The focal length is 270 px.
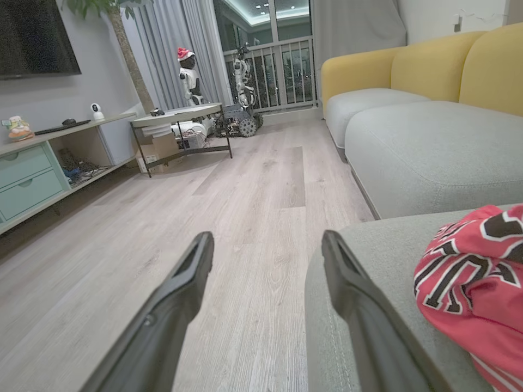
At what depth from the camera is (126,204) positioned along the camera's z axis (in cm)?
183.7

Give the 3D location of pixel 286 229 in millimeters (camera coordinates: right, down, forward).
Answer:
(110, 145, 1190)

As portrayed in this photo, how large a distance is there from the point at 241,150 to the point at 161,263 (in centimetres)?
168.0

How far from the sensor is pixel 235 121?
3317mm

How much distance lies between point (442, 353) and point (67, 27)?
309.5 cm

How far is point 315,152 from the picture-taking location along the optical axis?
2137mm

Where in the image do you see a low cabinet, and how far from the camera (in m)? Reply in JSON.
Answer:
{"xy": [15, 174], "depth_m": 1.439}

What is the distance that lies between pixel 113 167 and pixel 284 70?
2596 millimetres

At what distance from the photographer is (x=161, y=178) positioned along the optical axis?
2267 millimetres

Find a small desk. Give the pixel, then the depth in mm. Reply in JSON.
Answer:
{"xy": [179, 115], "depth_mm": 2118}

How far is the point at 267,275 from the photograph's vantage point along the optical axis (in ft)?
3.093

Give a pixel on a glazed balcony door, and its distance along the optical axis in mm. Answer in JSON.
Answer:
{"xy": [287, 54], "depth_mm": 3583}

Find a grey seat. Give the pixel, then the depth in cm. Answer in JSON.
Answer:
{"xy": [386, 240], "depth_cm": 42.8}

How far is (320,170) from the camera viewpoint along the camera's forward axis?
1.772 meters

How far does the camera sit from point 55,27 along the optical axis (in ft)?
6.704

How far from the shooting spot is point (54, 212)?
1951mm

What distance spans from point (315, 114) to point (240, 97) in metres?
1.012

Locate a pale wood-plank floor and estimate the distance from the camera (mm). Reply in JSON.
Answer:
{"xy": [255, 217], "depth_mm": 1338}

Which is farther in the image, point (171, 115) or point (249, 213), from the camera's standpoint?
point (171, 115)

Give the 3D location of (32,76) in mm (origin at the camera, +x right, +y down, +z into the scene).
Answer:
(-1583, -822, 1845)

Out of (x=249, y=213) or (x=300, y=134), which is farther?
(x=300, y=134)

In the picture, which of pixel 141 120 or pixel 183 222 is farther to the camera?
pixel 141 120
